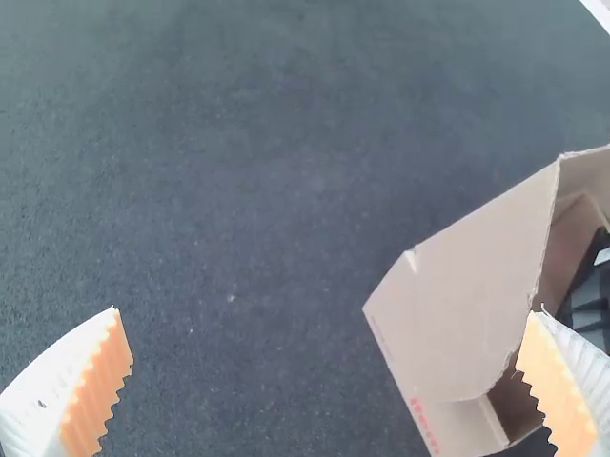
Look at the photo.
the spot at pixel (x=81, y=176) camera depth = 369 mm
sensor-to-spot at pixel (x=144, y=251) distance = 352 mm
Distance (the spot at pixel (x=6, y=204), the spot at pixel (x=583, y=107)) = 647 mm
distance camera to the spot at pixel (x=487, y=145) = 490 mm
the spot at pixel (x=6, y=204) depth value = 340 mm
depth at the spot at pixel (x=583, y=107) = 582 mm
